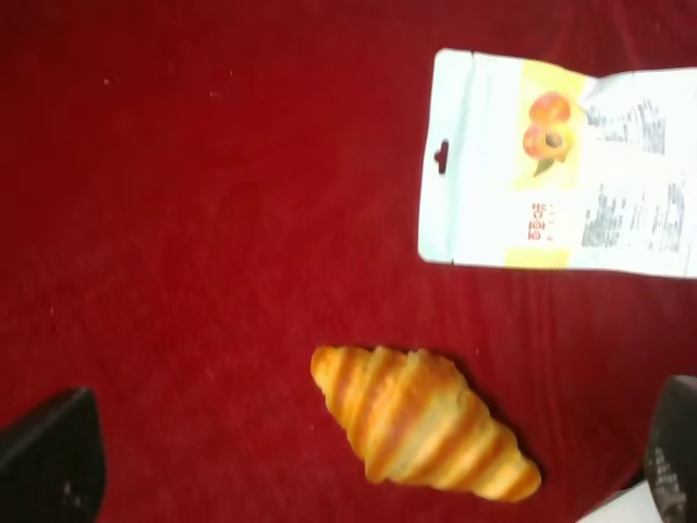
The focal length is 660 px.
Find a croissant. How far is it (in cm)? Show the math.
Pixel: (424, 418)
Opposite edges: (416, 485), (436, 354)
Span in the image = sqrt((436 - 416)**2 + (485 - 354)**2) = 133 px
Physical span ~ 7.8 cm
Distance from the camera = focal length * physical span / span in the image = 660 * 7.8 / 133 = 38.7 cm
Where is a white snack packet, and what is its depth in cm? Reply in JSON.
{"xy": [561, 163], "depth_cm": 41.6}
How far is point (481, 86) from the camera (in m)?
0.42
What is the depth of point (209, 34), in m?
0.46
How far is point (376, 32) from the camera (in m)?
0.45
